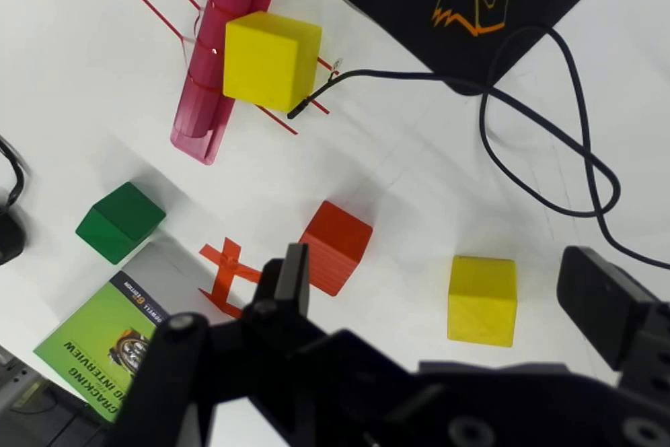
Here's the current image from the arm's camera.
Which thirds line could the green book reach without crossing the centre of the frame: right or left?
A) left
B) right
A
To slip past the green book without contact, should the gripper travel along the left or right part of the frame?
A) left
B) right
B
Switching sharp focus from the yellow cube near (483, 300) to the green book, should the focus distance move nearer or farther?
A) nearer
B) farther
B
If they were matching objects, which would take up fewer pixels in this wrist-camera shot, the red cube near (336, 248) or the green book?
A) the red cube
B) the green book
B
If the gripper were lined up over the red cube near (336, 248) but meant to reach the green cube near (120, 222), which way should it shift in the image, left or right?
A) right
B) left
B
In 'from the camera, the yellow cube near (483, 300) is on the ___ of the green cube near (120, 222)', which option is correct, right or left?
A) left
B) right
B
